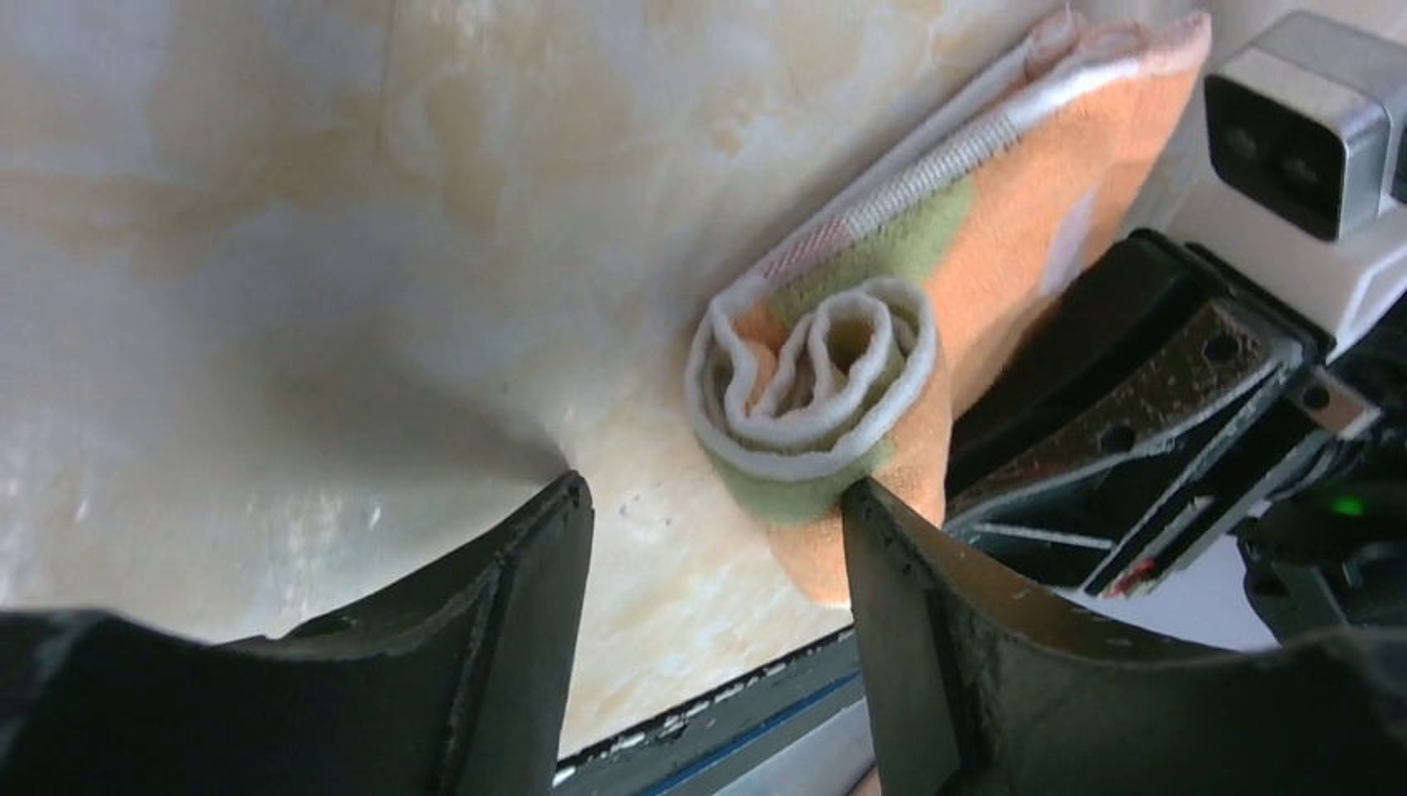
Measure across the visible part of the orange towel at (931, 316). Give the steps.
Actual size ≈ 13.5 cm
Edge pixels: (732, 495), (1194, 83)
Apparent size = √((1194 - 732)² + (495 - 83)²) = 619 px
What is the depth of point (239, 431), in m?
0.097
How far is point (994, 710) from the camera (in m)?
0.067
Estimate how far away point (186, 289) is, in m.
0.082
